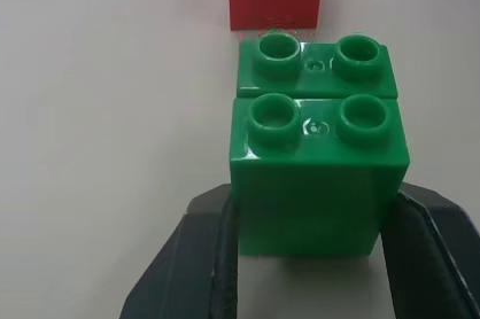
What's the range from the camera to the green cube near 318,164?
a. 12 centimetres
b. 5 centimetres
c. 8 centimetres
c
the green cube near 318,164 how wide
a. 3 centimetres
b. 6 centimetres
a
